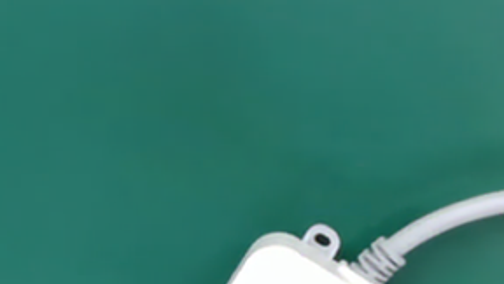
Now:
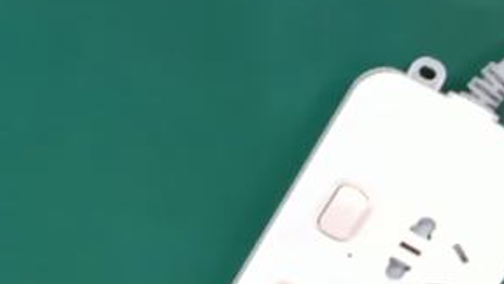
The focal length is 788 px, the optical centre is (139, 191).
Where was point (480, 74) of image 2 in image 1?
[369, 248]
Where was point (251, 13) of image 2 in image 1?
[158, 170]
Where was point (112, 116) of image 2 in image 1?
[23, 258]
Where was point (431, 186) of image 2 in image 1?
out of view
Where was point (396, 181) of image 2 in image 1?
out of view
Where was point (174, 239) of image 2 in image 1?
out of view
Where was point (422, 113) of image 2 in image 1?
out of view
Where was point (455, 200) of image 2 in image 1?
out of view
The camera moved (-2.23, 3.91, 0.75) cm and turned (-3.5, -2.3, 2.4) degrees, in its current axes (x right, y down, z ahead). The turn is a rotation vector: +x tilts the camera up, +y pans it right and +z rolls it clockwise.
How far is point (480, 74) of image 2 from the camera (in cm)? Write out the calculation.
Same point in image 1: (369, 248)
Lens distortion: small
Corrected for the turn = (369, 248) rotated by (3.5, 2.3, -2.4) degrees = (404, 190)
Shift in y = 190 − 74 = 116 px
Pixels from centre = 190 − 191 = -1 px
Depth = (focal length × move down − pixels from centre × move ahead) ÷ shift = (788 × 3.91 − (-1) × 0.75) ÷ 116 = (3081.08 − (-0.75)) ÷ 116 = 3081.83 ÷ 116 = 26.6 cm
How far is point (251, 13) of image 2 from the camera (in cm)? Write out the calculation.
Same point in image 1: (158, 170)
Lens distortion: small
Corrected for the turn = (158, 170) rotated by (3.5, 2.3, -2.4) degrees = (188, 120)
Shift in y = 120 − 13 = 107 px
Pixels from centre = 120 − 191 = -71 px
Depth = (focal length × move down − pixels from centre × move ahead) ÷ shift = (788 × 3.91 − (-71) × 0.75) ÷ 107 = (3081.08 − (-53.25)) ÷ 107 = 3134.33 ÷ 107 = 29.3 cm
